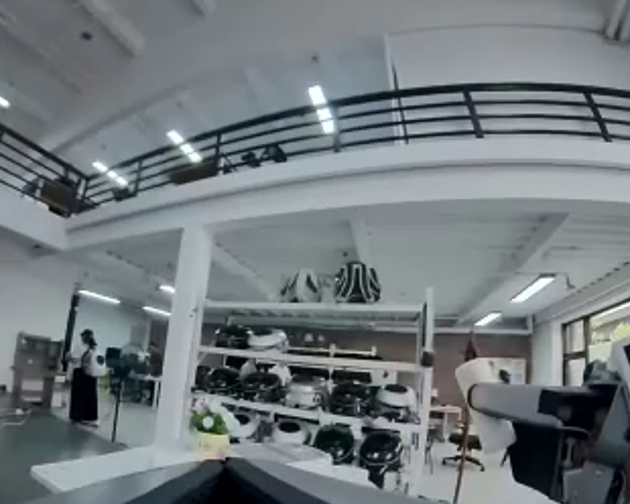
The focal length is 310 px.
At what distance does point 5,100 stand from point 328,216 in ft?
23.226

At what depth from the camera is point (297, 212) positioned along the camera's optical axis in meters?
2.693

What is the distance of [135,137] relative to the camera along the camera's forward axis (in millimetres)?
6628

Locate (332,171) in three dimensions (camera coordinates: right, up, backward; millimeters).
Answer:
(154, 667, -2627)

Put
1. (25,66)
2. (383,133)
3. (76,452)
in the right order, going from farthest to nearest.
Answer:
(25,66) > (383,133) > (76,452)

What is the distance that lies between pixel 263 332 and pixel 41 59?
658.8 cm

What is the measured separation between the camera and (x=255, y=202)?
9.214ft

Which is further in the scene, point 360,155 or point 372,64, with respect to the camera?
point 372,64

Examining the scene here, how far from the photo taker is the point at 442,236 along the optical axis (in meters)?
3.516

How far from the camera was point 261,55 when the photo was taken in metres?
3.901

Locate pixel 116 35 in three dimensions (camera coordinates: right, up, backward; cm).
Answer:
(-311.2, 397.9, -418.2)

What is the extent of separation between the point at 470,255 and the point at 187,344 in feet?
11.384

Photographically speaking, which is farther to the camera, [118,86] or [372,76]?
[372,76]

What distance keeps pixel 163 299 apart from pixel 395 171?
4.798m

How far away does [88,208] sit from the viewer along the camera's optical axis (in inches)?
159.25

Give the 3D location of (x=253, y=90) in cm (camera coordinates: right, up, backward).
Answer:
(-109.4, 328.1, -590.5)

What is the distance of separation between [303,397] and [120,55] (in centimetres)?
636.8

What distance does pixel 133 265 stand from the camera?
15.436 ft

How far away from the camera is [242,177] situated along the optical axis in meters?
2.848

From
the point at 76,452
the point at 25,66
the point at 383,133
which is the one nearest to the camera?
the point at 76,452

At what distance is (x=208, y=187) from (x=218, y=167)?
56.3 cm

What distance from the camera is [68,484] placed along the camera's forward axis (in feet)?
1.291

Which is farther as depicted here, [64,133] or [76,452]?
[64,133]
